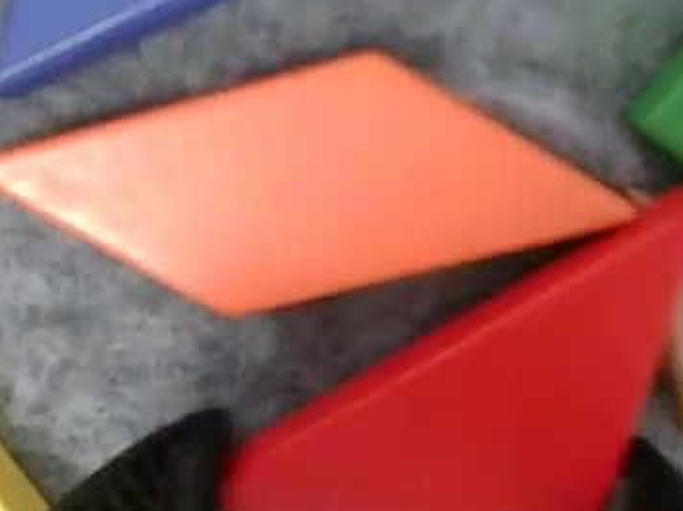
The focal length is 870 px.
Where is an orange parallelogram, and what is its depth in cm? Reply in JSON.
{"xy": [307, 182], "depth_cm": 9.8}
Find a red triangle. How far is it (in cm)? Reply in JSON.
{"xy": [462, 498], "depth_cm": 11.0}
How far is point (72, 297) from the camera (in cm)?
11.3
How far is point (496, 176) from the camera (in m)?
0.097
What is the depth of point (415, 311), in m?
0.112
